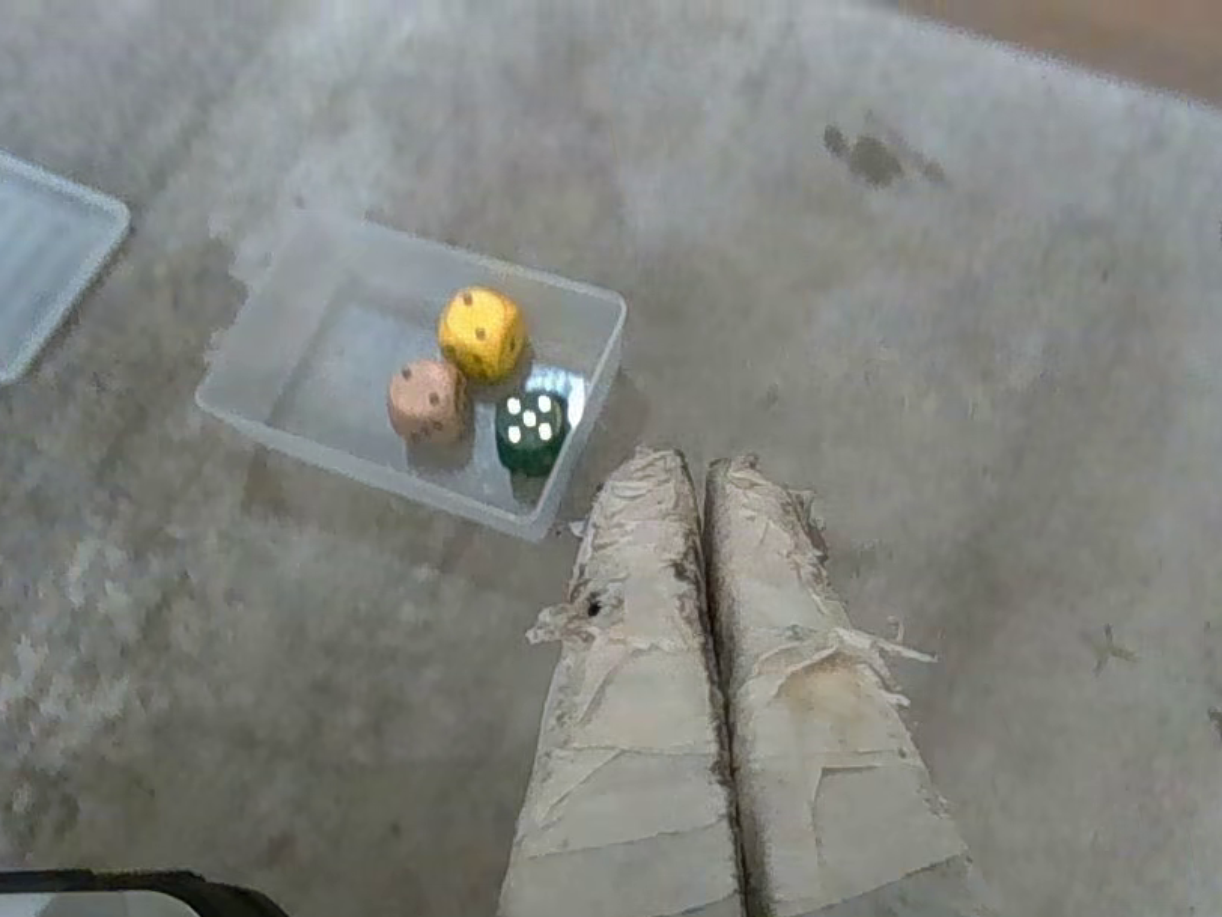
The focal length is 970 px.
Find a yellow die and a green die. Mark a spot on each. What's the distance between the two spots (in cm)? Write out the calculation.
Yellow die: pixel (479, 329), depth ≈ 69.7 cm
Green die: pixel (531, 416), depth ≈ 67.2 cm
Offset across the image ≈ 7.8 cm
Depth offset = 69.7 − 67.2 = 2.5 cm
Straight-line distance = √(offset across the image² + depth offset²) = √(7.8² + 2.5²) = 8.2 cm
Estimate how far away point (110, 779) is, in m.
0.672
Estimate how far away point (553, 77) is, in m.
0.835
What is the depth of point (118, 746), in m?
0.679
